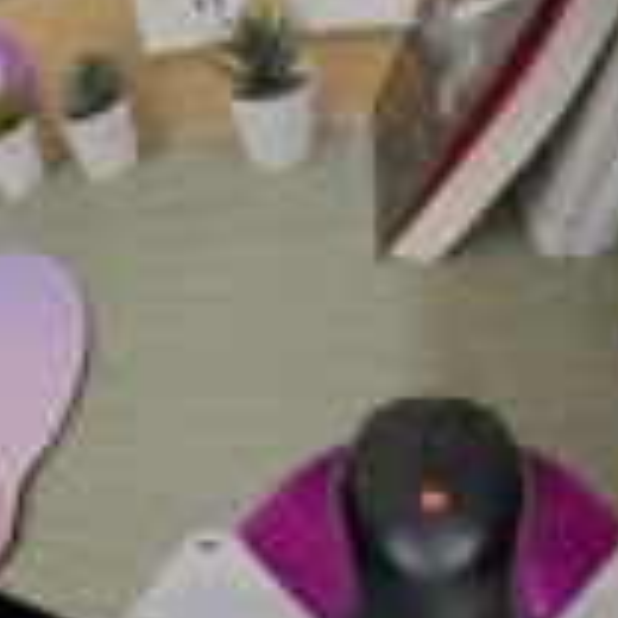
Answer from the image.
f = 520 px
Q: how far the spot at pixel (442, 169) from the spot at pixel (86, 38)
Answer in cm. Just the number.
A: 31.9
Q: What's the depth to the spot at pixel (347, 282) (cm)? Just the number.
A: 27.8
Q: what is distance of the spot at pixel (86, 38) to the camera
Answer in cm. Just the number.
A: 35.6
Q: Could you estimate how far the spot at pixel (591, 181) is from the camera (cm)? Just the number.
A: 21.7
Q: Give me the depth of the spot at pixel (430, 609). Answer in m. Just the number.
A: 0.108
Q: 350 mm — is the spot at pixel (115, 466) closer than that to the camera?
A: yes
